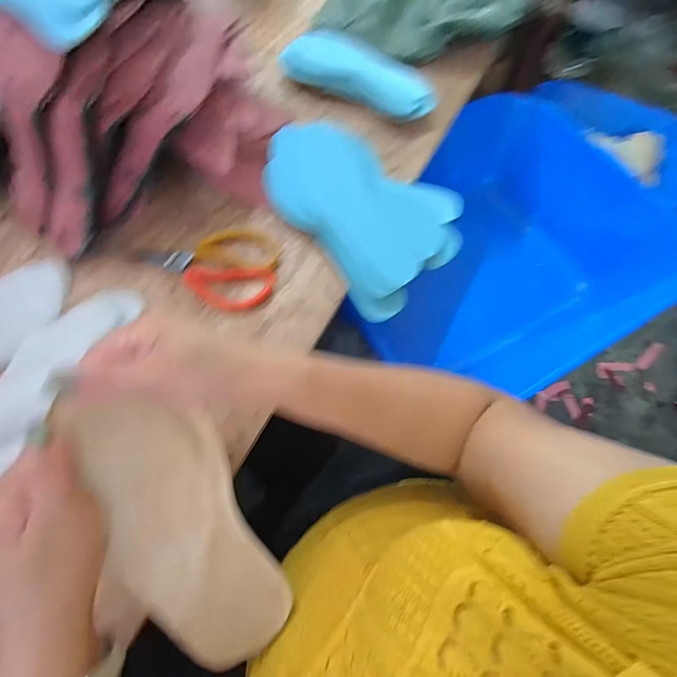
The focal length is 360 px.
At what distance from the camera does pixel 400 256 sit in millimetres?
398

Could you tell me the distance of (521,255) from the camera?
818 millimetres

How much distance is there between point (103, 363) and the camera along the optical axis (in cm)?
22.1

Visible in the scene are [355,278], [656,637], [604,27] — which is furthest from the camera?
[604,27]

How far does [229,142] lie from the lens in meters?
0.428

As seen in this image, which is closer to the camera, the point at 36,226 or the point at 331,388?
the point at 331,388

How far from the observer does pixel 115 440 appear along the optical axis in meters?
0.233

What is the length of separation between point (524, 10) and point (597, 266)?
1.480ft

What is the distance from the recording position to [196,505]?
260 mm

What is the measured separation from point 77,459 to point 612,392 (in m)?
1.384

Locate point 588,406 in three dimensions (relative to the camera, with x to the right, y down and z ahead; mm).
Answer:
(780, 212, 1139)

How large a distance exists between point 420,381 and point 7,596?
0.936 feet

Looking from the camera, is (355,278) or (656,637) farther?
(355,278)

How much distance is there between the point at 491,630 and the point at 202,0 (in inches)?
36.01

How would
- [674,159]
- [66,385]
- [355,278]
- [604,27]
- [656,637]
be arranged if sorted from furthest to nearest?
[604,27], [674,159], [355,278], [66,385], [656,637]

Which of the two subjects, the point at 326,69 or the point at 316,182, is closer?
the point at 316,182

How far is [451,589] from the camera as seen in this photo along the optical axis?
193 mm

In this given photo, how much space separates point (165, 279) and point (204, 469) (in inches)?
10.00

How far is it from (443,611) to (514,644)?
3.8 centimetres

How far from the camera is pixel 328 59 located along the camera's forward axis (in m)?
0.552

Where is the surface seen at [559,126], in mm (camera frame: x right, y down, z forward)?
(444, -425, 732)

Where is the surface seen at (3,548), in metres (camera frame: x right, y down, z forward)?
(-0.179, 0.112, 0.195)

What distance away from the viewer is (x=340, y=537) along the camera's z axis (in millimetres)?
333
